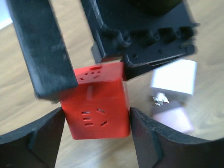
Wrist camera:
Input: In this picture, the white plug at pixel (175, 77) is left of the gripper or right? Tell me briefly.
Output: Easy: right.
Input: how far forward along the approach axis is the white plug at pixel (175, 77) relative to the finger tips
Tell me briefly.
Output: 6.6 cm or so.
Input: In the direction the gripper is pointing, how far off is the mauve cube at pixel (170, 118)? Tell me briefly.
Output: Looks like 1.3 cm.
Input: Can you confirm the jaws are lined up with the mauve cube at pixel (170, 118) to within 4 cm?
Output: No
